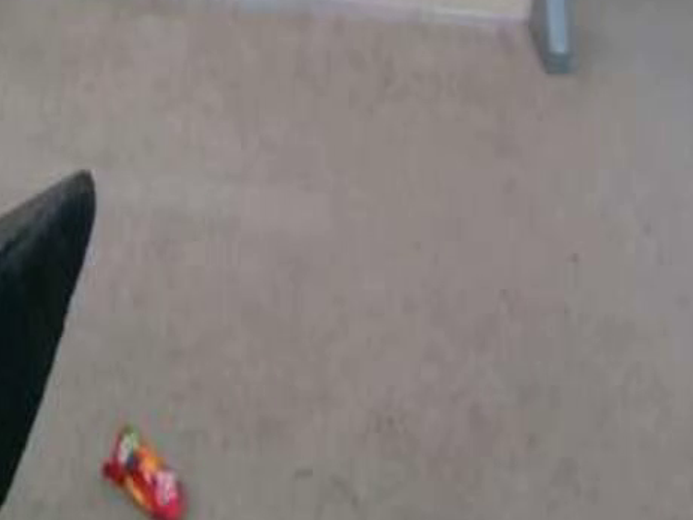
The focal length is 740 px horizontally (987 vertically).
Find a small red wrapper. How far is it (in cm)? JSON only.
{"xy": [144, 475], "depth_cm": 49.6}
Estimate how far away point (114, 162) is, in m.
0.79
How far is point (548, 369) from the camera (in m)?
0.61
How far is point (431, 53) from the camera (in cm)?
104.5
